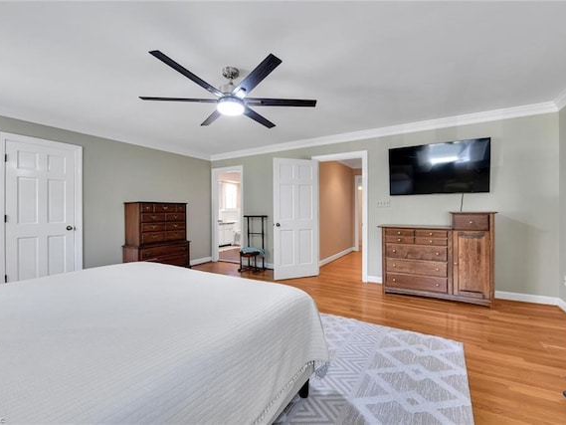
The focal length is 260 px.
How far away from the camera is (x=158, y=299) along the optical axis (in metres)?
1.44

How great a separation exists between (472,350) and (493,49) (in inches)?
94.5

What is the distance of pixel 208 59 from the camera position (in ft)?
7.05

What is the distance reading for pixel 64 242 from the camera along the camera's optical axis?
12.2 feet

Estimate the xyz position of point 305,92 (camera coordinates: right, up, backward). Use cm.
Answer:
(24, 126, -276)

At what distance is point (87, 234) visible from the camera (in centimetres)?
396

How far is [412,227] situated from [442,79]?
175 cm

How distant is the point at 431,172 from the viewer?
3.61 m

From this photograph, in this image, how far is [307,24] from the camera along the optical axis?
5.78ft

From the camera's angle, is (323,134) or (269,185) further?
(269,185)

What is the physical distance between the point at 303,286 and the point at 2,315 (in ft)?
10.8

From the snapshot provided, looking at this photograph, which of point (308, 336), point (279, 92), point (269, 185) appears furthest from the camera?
point (269, 185)

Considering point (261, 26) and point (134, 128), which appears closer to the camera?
point (261, 26)

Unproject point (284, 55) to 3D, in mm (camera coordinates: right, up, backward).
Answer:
(18, 1252, -2103)

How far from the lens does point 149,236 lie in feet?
13.9

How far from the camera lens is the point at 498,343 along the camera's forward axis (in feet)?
7.32

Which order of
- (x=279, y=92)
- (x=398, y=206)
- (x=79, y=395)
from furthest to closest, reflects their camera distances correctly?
(x=398, y=206) > (x=279, y=92) > (x=79, y=395)

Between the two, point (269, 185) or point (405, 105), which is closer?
point (405, 105)

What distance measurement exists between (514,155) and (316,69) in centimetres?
280

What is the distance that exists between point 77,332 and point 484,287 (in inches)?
146

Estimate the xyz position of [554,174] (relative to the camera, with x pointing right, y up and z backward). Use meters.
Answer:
(3.21, 0.45, -3.05)

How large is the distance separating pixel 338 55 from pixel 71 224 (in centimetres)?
408

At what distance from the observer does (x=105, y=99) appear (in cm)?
297
